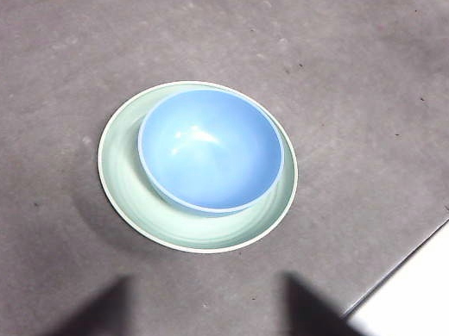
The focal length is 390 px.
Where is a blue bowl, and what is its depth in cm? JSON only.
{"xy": [211, 150], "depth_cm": 41.8}
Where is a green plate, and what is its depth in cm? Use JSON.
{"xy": [180, 230], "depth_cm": 36.6}
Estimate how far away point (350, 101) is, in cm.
49.4
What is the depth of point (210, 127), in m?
0.425
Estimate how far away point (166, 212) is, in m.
0.371
